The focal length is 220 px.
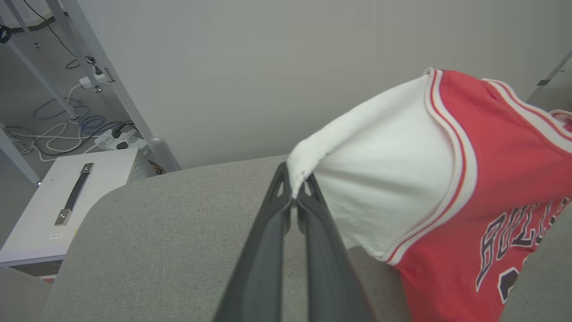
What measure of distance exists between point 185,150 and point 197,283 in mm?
484

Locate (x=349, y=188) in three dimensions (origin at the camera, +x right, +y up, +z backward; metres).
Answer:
(0.036, -0.020, -0.120)

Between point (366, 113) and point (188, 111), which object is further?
point (188, 111)

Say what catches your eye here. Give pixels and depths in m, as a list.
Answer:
- white box (67, 209): 0.545 m
- plain wall (268, 67): 0.505 m

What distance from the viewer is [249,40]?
0.456 meters

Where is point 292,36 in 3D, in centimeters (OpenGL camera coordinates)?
(1.8, 24.7, -46.1)

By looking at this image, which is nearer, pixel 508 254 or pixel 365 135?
pixel 365 135

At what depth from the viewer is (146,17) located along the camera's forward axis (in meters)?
0.399

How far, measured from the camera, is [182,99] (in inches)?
21.28

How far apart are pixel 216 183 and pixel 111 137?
0.830 m

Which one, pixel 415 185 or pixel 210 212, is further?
pixel 210 212

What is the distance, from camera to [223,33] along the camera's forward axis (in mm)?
439

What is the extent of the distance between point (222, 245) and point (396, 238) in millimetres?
237

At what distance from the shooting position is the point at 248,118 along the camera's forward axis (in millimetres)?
609

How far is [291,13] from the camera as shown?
425mm

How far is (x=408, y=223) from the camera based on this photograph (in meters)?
0.134

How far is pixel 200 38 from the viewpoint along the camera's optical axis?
0.441m

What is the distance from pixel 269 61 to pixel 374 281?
0.457 m
